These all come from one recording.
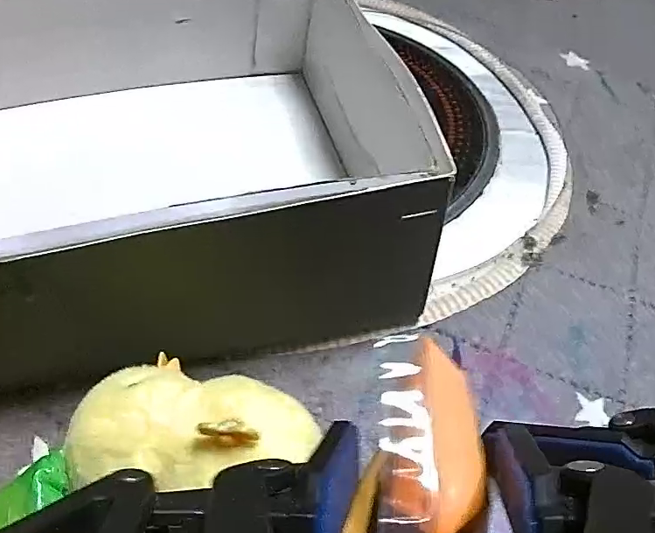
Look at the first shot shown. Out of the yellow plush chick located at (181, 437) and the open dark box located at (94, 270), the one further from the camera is the open dark box.
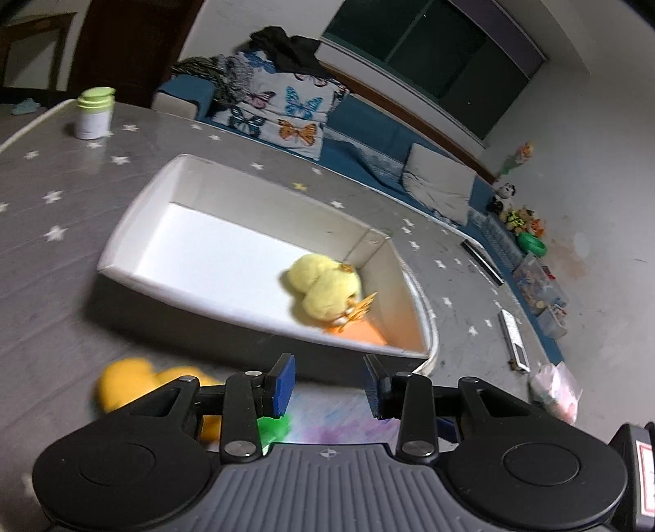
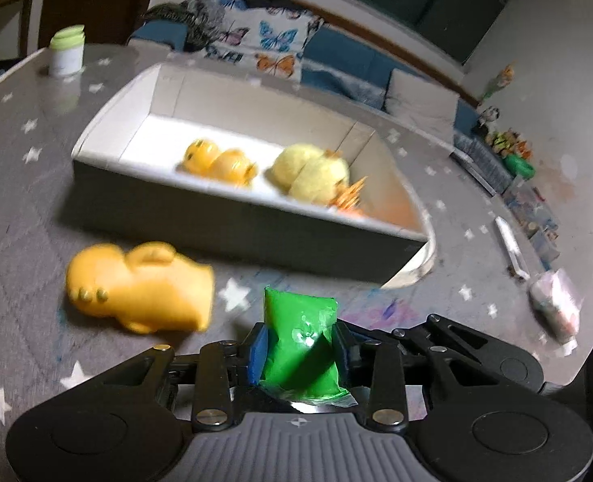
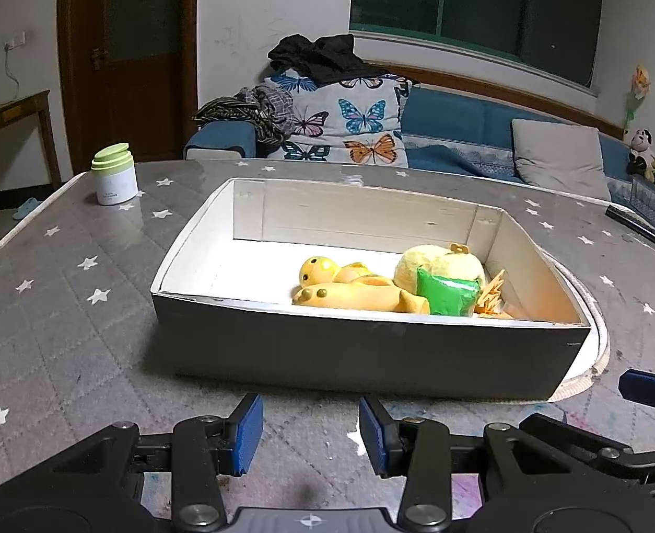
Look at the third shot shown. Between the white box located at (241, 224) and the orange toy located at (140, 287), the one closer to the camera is the orange toy.
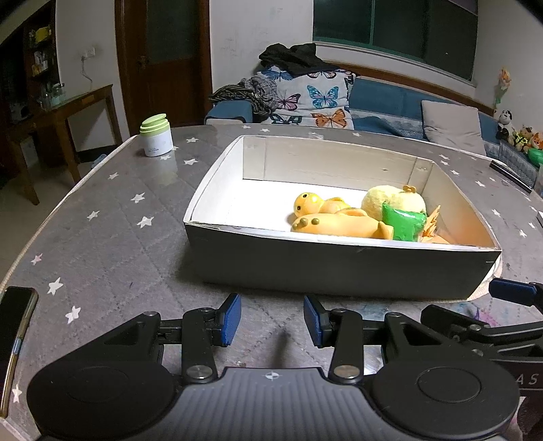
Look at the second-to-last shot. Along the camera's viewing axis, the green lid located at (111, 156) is 45.1 centimetres out.
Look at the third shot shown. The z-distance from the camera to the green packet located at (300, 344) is 14.7 centimetres.
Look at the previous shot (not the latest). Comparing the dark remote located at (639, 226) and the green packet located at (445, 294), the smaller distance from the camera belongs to the green packet.
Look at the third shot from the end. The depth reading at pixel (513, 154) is 188.1 centimetres.
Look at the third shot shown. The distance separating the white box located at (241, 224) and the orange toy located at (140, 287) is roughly 8.2 centimetres.
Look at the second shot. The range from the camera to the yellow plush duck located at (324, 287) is 29.4 centimetres.
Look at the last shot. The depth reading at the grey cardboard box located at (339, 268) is 18.5 centimetres.
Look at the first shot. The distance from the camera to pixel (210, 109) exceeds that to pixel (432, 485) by 19.9 centimetres.
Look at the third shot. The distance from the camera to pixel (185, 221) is 19.6 centimetres.
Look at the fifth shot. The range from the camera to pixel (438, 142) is 155.1 centimetres.
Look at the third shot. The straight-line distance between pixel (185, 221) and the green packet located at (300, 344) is 11.3 centimetres.
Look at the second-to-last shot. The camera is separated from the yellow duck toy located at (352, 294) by 24.2 centimetres.
